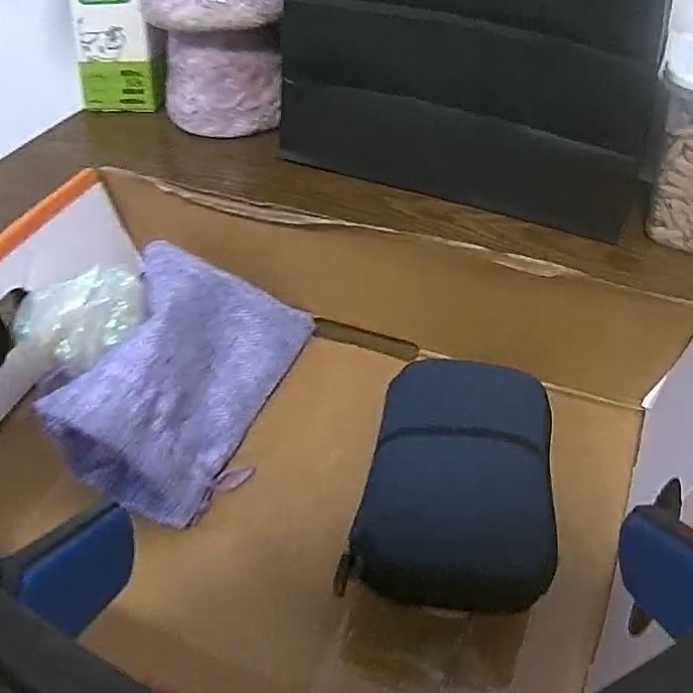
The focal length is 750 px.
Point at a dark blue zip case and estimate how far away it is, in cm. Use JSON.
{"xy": [459, 482], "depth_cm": 27.2}
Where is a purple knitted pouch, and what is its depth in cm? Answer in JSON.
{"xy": [187, 382], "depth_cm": 31.7}
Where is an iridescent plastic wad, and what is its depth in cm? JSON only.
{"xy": [82, 311], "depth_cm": 32.3}
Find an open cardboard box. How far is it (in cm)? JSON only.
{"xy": [681, 392], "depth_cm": 30.9}
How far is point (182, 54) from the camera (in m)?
0.549
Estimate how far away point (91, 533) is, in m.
0.113
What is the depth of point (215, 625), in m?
0.268
